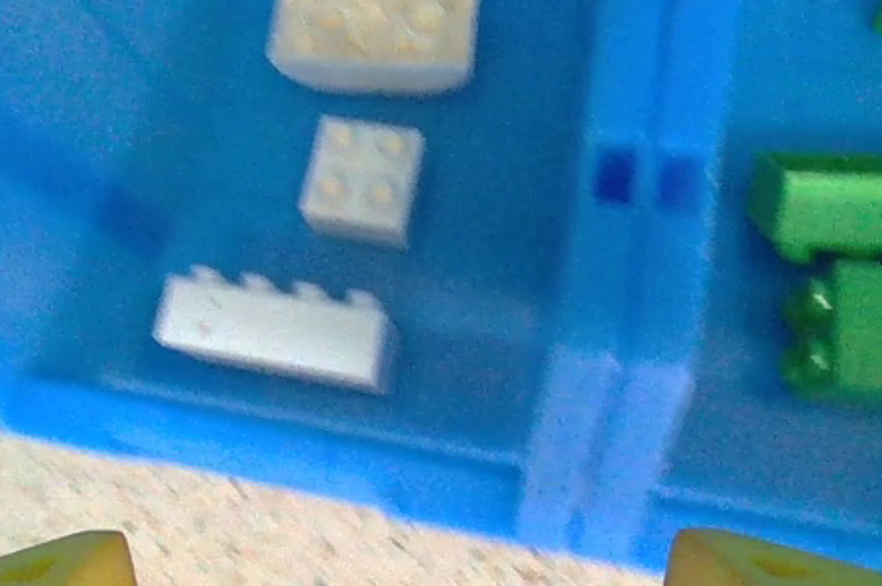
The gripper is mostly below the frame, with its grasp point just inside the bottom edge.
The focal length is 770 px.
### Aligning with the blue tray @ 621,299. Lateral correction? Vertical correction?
0.036 meters right and 0.015 meters up.

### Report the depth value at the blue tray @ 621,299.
0.124 meters.

